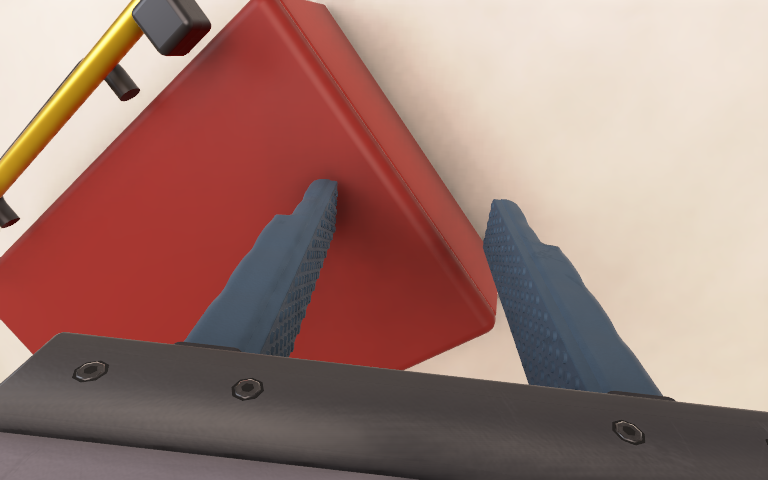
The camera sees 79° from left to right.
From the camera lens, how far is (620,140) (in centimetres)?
24.2

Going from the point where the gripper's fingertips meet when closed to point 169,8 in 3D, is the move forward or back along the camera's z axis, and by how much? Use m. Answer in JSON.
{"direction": "back", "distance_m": 0.039}

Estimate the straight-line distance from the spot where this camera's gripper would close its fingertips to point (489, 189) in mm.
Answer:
79

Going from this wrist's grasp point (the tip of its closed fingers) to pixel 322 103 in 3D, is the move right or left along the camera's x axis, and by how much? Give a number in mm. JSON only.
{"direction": "left", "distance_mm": 38}

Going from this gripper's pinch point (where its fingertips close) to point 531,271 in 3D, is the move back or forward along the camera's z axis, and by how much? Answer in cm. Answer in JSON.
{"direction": "back", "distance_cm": 6.5}

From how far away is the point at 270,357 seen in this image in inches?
3.08

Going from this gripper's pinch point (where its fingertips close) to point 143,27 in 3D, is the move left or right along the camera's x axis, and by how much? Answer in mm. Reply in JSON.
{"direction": "left", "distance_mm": 102}

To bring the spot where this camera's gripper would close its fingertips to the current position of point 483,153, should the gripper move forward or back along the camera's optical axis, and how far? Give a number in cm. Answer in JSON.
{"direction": "forward", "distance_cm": 5.4}

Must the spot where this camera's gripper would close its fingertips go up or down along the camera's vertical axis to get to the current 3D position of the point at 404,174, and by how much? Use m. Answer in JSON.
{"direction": "up", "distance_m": 0.020}

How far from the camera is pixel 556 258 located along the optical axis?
151mm

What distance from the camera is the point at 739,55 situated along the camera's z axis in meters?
0.22

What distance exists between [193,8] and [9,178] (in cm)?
13.3

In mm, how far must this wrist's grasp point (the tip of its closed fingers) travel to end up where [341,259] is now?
41

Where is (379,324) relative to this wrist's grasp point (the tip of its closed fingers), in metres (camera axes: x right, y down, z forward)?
(-0.015, 0.053, 0.023)

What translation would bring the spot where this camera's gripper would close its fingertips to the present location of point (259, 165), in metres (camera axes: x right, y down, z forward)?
(-0.070, -0.023, 0.007)

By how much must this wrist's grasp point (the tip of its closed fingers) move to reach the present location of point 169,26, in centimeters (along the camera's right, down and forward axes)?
(-9.1, -6.7, -3.6)

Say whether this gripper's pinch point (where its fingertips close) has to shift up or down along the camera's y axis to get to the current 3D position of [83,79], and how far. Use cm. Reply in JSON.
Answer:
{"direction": "up", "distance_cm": 5.5}

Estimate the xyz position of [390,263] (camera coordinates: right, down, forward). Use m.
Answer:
(0.003, 0.011, 0.216)
